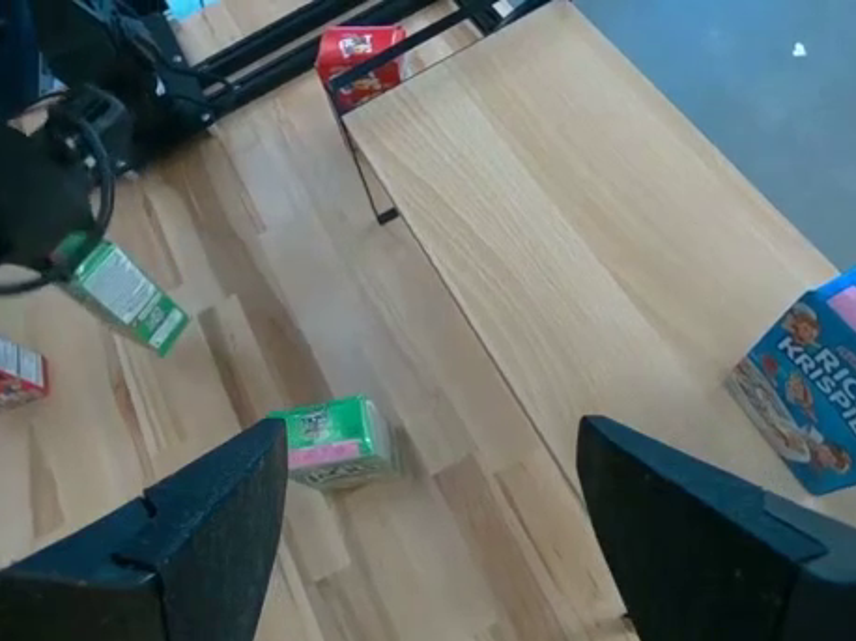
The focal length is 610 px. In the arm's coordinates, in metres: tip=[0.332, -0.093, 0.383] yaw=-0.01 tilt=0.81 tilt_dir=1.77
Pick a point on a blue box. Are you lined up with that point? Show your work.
Blue box: at (849, 382)
Spot straight below the gripper: (507, 574)
Gap right in the picture ≈ 0.141 m
Gap up in the picture ≈ 0.052 m
Picture right, in the arm's axes = (cos(yaw), sin(yaw)) = (cos(-0.01), sin(-0.01)) = (1.000, -0.010)
Picture up, in the arm's axes = (-sin(yaw), cos(yaw)) = (0.010, 1.000)
Move = gap right · picture right + gap up · picture up = 0.141 · (1.000, -0.010) + 0.052 · (0.010, 1.000) = (0.142, 0.051) m
Goal = tip + move = (0.332, -0.093) + (0.142, 0.051) = (0.474, -0.042) m
Distance to move = √(0.142² + 0.051²) = 0.151 m
Lined up (within 0.02 m)? 0.151 ≥ 0.02, so no
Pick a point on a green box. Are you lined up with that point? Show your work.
Green box: at (111, 286)
Spot straight below the gripper: (507, 574)
Gap right in the picture ≈ -0.269 m
Gap up in the picture ≈ 0.194 m
Picture right, in the arm's axes = (cos(yaw), sin(yaw)) = (cos(-0.01), sin(-0.01)) = (1.000, -0.010)
Picture up, in the arm's axes = (-sin(yaw), cos(yaw)) = (0.010, 1.000)
Move = gap right · picture right + gap up · picture up = -0.269 · (1.000, -0.010) + 0.194 · (0.010, 1.000) = (-0.267, 0.197) m
Goal = tip + move = (0.332, -0.093) + (-0.267, 0.197) = (0.065, 0.104) m
Distance to move = √((-0.267)² + 0.197²) = 0.332 m
Lined up (within 0.02 m)? 0.332 ≥ 0.02, so no
